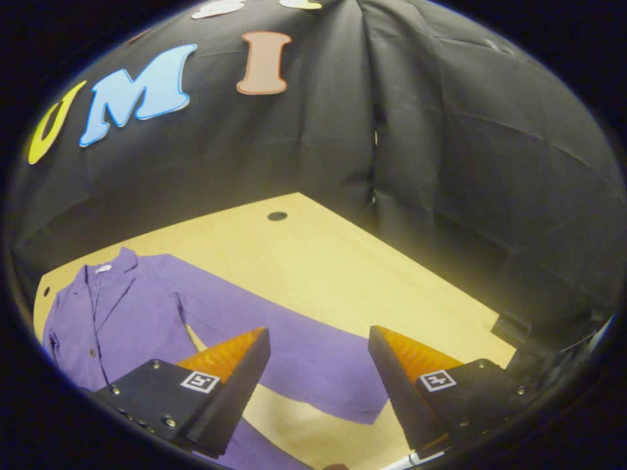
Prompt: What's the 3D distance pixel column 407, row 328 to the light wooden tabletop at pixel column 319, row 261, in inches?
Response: Just about 7.7 in.

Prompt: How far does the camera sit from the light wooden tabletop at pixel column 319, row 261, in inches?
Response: I'd estimate 14.4 in.

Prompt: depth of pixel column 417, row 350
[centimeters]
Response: Roughly 9.7 cm.

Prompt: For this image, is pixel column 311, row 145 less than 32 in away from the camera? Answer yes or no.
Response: Yes

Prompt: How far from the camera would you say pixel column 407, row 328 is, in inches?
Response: It's roughly 9.2 in from the lens.

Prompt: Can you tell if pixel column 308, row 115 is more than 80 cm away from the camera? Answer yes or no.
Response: No

